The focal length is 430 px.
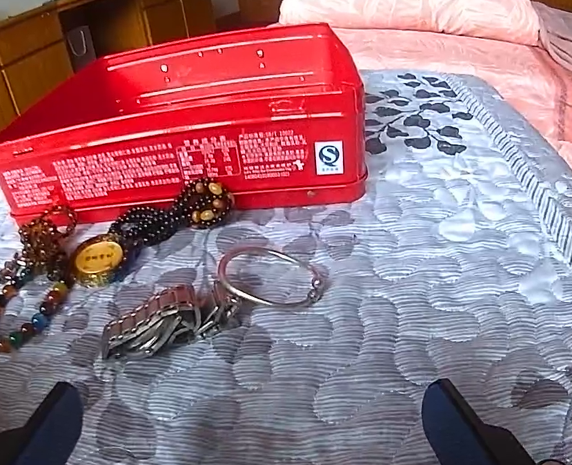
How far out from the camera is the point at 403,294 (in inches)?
7.25

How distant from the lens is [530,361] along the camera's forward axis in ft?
0.478

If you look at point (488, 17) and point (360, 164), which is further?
point (488, 17)

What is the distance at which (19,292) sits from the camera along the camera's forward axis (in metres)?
0.210

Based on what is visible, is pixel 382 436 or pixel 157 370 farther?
pixel 157 370

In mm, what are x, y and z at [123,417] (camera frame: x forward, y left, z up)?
(144, 62, -71)

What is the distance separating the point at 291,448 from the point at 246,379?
35 millimetres

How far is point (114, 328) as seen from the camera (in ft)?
0.568

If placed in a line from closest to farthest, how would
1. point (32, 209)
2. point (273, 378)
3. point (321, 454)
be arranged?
point (321, 454) < point (273, 378) < point (32, 209)

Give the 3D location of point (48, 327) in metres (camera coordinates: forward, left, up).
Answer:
(0.186, 0.119, -0.047)

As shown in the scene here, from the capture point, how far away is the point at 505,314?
0.169 m

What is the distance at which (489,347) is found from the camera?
155 mm

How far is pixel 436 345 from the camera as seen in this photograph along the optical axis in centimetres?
16.1

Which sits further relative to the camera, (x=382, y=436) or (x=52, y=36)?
(x=52, y=36)

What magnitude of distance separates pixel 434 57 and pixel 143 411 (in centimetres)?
80.0

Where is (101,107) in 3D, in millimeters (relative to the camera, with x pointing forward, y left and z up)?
(397, 189, 133)

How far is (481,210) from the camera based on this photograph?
0.757 feet

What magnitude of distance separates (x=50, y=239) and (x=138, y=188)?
6.2 cm

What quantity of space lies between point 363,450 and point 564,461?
0.246ft

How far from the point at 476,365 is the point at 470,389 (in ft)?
0.038

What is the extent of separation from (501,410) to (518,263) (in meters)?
0.086

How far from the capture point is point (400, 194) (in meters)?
0.249

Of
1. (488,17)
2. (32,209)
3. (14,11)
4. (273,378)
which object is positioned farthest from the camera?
(14,11)
